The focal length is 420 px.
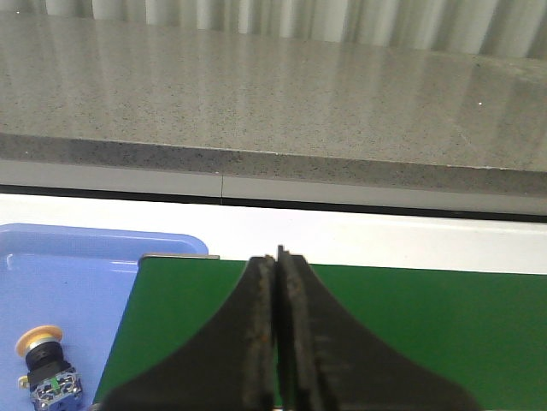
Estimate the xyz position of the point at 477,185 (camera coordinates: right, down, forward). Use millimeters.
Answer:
(294, -2, 612)

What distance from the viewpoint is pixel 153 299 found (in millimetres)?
381

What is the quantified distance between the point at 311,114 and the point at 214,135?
0.177 meters

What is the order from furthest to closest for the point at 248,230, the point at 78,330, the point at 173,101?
the point at 173,101 → the point at 248,230 → the point at 78,330

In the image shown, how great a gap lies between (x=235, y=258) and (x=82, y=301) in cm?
17.8

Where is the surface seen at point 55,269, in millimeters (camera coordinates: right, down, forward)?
(-251, 95, 486)

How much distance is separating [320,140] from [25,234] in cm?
39.6

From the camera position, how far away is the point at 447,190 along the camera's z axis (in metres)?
0.618

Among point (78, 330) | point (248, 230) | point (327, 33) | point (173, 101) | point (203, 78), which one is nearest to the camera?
point (78, 330)

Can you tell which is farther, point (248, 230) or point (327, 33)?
point (327, 33)

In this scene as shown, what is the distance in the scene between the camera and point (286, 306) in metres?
0.098

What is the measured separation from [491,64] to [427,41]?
158 millimetres

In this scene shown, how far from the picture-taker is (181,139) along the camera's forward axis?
1.895 feet

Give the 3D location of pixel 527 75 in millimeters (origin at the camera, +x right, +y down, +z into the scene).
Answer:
(576, -251, 960)

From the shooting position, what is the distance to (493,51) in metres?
1.040

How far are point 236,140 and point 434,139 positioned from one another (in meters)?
0.305

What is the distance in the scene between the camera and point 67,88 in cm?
68.3

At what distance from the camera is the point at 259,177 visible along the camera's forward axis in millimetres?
596

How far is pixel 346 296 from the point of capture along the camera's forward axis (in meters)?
0.403

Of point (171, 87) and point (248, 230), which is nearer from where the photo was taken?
point (248, 230)

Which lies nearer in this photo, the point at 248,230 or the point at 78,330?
the point at 78,330

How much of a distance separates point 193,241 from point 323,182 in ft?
0.688

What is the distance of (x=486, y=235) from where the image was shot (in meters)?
0.599
